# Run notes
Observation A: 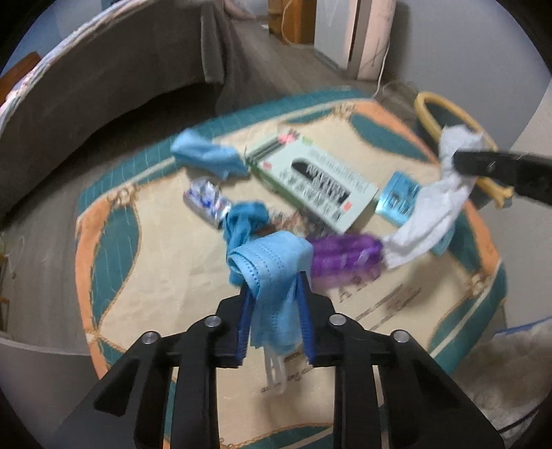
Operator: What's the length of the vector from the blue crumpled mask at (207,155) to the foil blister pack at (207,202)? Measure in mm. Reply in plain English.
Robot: roughly 47 mm
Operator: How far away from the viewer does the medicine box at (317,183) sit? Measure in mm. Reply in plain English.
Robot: 191 mm, roughly.
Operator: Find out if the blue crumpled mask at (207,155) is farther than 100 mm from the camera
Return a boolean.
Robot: true
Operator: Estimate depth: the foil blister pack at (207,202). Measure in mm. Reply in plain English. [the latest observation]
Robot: 196 mm, roughly.
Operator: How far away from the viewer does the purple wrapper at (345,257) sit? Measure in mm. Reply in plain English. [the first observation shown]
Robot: I'd say 154 mm.
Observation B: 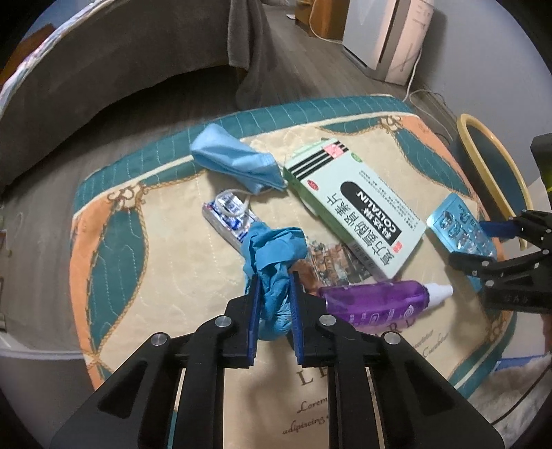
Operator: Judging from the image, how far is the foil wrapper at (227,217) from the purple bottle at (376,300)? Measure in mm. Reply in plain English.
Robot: I get 126 mm.
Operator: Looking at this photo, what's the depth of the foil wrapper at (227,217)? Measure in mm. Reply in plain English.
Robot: About 164 mm.
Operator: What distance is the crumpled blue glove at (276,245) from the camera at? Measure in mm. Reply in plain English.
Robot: The depth is 118 mm.
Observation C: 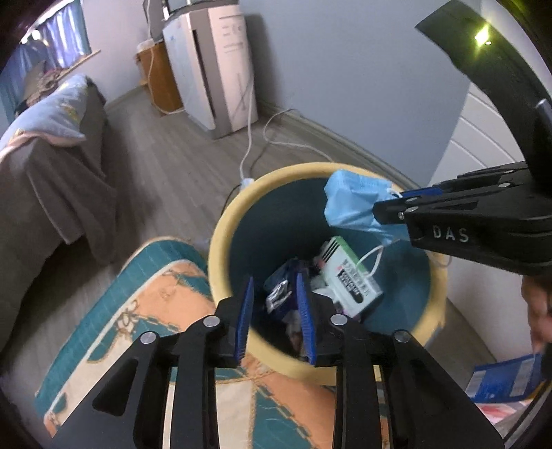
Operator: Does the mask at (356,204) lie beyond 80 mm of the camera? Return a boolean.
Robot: true
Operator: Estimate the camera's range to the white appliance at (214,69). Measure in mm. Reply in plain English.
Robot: That's 583 mm.
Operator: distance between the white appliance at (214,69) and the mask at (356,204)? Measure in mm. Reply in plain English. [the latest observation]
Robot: It comes to 750 mm.
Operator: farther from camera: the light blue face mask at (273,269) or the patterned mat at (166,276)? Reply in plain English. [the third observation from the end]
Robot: I'd go with the patterned mat.
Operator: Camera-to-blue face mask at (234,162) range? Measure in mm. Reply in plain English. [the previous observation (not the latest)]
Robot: 158 mm, roughly.
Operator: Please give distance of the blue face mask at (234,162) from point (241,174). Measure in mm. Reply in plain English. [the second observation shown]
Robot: I'd say 12 mm.
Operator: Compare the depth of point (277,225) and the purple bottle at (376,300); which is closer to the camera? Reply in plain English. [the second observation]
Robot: The closer one is the purple bottle at (376,300).
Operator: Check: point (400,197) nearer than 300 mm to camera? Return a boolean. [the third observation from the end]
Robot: true
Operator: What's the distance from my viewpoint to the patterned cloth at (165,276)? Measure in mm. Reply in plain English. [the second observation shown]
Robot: Around 153 mm.
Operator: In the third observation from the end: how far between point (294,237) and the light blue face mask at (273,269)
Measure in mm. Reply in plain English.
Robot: Around 30 mm.
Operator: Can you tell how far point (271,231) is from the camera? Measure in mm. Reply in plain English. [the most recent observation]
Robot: Around 294 mm.
